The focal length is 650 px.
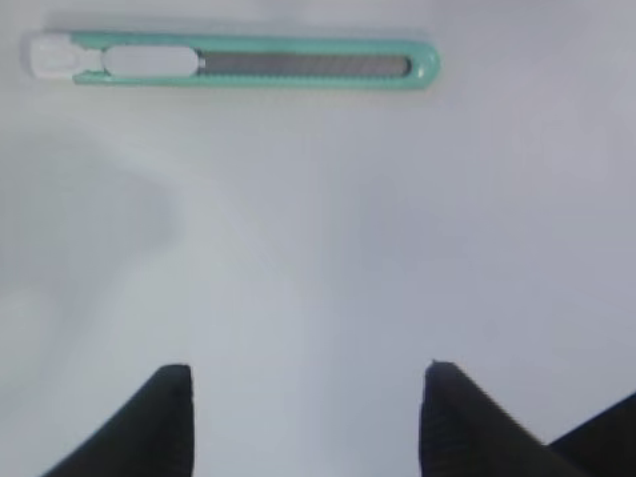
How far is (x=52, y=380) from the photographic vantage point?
0.237 m

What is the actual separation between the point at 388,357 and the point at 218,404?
0.218 ft

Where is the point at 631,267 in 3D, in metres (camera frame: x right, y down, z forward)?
(0.115, 0.011, 0.248)

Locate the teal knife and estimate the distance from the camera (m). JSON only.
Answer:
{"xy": [231, 61], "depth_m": 0.208}

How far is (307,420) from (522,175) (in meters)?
0.120

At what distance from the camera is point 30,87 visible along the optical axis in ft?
0.689

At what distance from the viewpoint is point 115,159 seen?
8.61 inches

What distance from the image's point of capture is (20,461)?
0.245 meters

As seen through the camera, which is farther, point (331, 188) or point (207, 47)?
point (331, 188)

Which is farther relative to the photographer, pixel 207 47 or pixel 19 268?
pixel 19 268

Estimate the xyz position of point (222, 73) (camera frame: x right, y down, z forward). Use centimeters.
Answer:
(-3.1, -5.2, 20.8)

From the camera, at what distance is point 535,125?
230mm

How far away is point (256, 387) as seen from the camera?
9.68 inches

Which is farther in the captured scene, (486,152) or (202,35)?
(486,152)

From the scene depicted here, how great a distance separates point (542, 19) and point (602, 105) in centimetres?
3.7

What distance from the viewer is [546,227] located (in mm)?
240

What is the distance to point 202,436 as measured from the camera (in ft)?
0.817

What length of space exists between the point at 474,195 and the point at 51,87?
14.7cm
